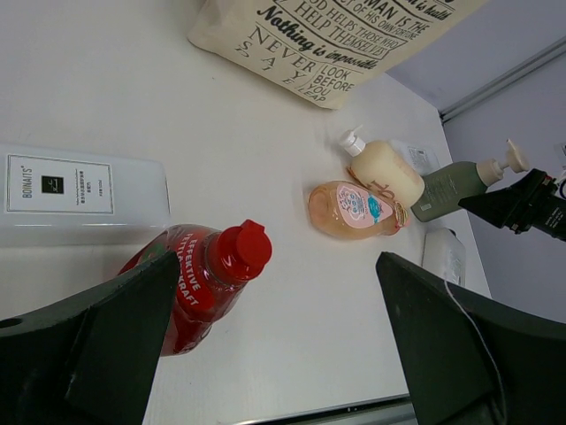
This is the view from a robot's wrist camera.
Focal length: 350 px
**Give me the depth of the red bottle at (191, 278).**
18.3 cm.

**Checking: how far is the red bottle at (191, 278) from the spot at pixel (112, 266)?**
17.2 cm.

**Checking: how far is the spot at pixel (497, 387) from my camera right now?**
6.8 cm.

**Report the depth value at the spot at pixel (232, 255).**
16.8 cm.

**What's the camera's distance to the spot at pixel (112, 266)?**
31.5 cm.

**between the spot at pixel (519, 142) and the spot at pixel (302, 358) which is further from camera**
The spot at pixel (519, 142).

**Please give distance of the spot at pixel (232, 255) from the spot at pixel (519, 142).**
97.2 cm.

